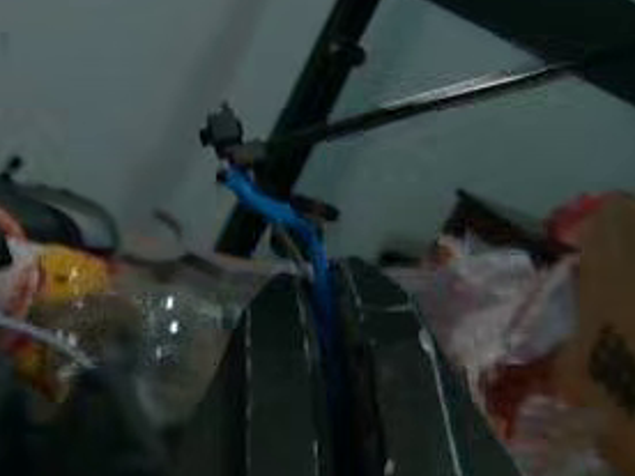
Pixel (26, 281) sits 41 cm from the camera.
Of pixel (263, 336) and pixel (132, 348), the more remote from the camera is pixel (132, 348).
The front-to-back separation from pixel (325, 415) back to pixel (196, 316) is 34 cm.
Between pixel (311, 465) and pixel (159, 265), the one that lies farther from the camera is pixel (159, 265).
